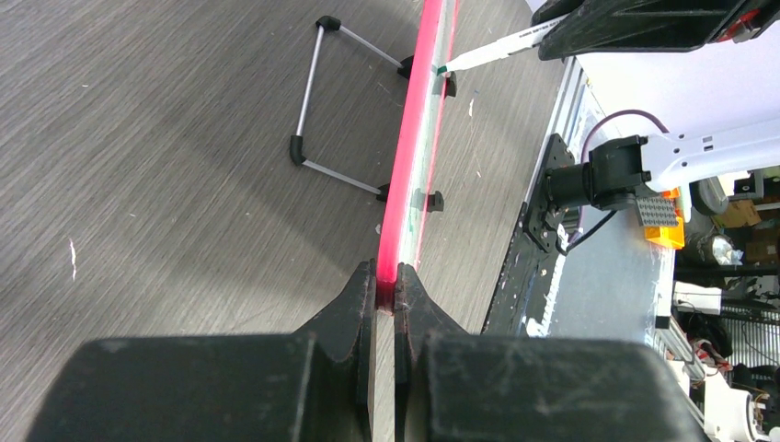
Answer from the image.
The marker at [523, 40] closer than 100 mm to the fingertips? Answer: No.
